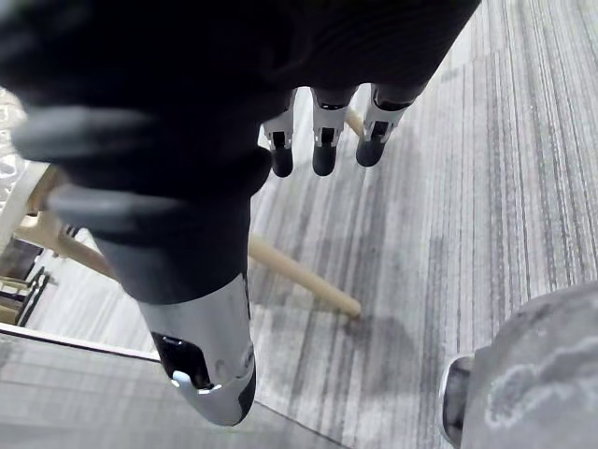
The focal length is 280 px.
Q1. What distance is the spot at column 408, row 365 from the camera at, in millimetres?
A1. 366

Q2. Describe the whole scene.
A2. A robot hand with dark, ribbed parts and silver finger sections fills the upper left of the view. Below it is a grey striped floor, with pale wooden rods that look like furniture legs partly hidden by the hand. A grey object with a mottled surface sits in the bottom right corner.

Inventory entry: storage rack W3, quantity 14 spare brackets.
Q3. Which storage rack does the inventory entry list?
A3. The entry lists storage rack W3.

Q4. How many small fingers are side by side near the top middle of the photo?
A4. There are three small fingers side by side.

Q5. At what distance from the camera does the spot at column 397, row 246 appear, in millimetres?
A5. 455

Q6. how far away is the spot at column 379, row 255 from the camera in this shot
Measure in millimetres.
A6. 470

Q7. What's the distance to the wooden leg at column 299, row 277 from the camera position, in millimetres?
A7. 386

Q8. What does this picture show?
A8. It shows a black and silver robot hand reaching out over a streaky grey floor, with light wooden poles or legs behind it.

